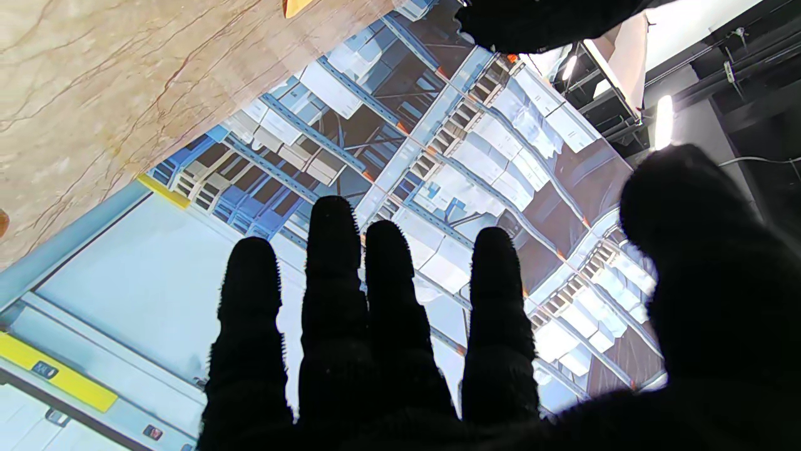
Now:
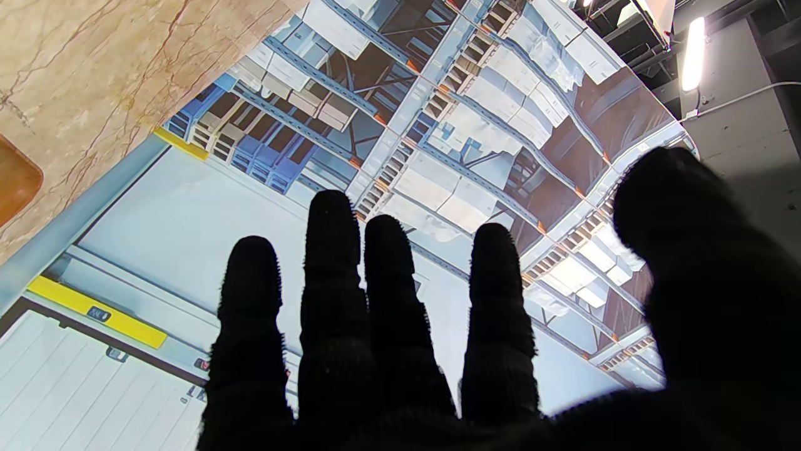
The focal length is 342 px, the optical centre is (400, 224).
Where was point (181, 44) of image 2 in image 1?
[175, 98]
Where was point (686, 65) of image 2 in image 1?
[657, 137]
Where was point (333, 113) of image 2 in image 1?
[322, 167]
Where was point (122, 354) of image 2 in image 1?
[64, 418]
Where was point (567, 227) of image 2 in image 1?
[549, 290]
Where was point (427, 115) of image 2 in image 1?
[414, 174]
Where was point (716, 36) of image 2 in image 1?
[682, 113]
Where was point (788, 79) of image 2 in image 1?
[750, 154]
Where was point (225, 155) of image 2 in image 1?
[207, 204]
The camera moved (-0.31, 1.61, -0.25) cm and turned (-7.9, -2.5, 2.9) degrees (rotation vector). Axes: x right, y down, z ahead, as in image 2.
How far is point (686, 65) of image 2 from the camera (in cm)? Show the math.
In image 1: (657, 137)
Lens distortion: small
Corrected for the turn = (657, 137) rotated by (7.9, 2.5, -2.9) degrees = (689, 66)
Parallax in x = 689 - 686 = 3 px, too small to triangulate
Depth by eye ≈ 324.5 cm
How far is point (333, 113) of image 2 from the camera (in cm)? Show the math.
In image 1: (322, 167)
Lens distortion: small
Corrected for the turn = (322, 167) rotated by (7.9, 2.5, -2.9) degrees = (331, 122)
Parallax in y = 122 - 113 = 9 px, too small to triangulate
Depth by eye ≈ 54.0 cm
